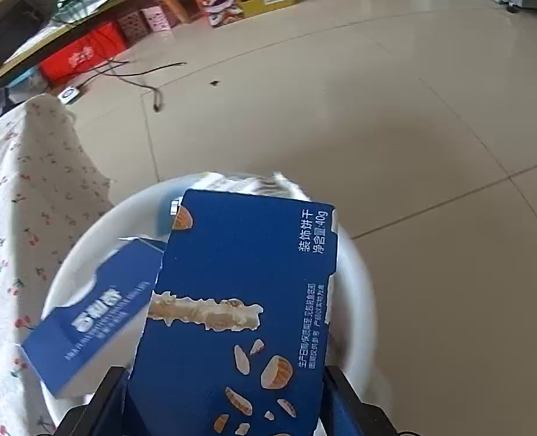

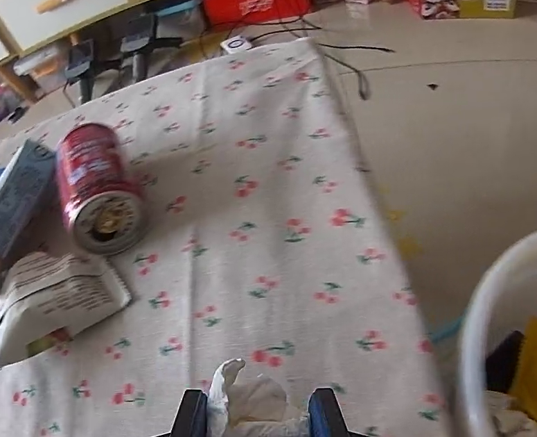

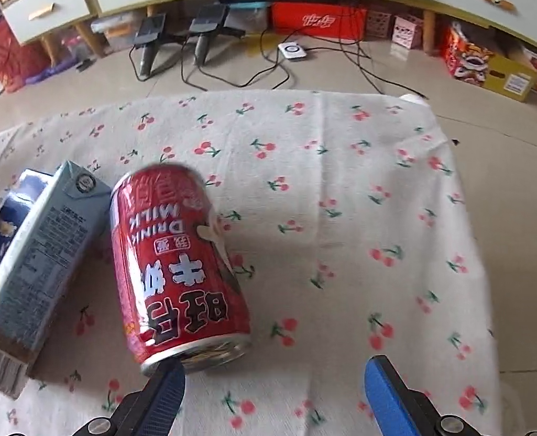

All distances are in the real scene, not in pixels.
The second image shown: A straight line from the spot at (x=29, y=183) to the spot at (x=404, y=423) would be 28 centimeters long.
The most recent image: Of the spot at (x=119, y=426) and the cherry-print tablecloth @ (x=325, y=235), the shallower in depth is the spot at (x=119, y=426).
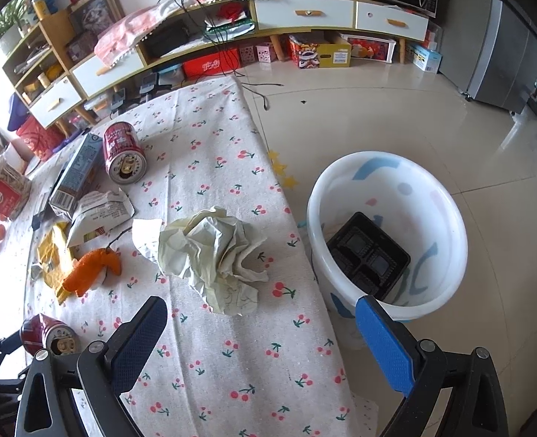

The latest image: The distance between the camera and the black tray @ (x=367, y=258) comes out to 32 centimeters.
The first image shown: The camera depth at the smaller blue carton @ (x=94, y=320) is 15 centimeters.
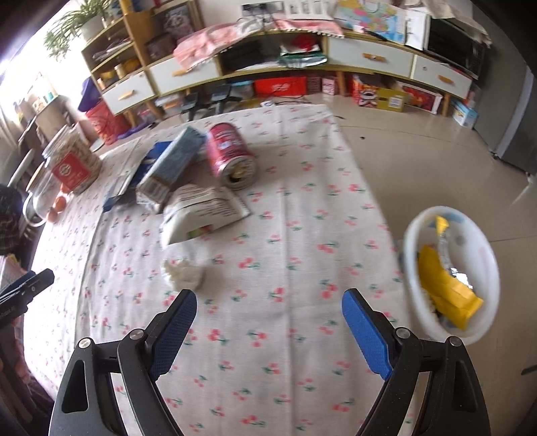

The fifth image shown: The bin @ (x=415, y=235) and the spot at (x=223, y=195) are 23 centimeters apart.
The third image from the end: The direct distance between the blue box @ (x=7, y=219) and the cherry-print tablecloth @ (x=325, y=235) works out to 21 centimeters.
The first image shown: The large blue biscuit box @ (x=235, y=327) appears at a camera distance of 10 centimeters.
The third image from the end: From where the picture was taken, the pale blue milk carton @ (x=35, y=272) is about 12 centimeters away.
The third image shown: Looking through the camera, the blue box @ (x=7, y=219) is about 17 centimeters away.
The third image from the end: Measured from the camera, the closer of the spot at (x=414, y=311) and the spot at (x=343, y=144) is the spot at (x=414, y=311).
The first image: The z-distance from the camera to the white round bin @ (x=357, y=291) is 17 centimeters.
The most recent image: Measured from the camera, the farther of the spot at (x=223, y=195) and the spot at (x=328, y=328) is the spot at (x=223, y=195).
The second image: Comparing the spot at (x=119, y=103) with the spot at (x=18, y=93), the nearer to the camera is the spot at (x=119, y=103).
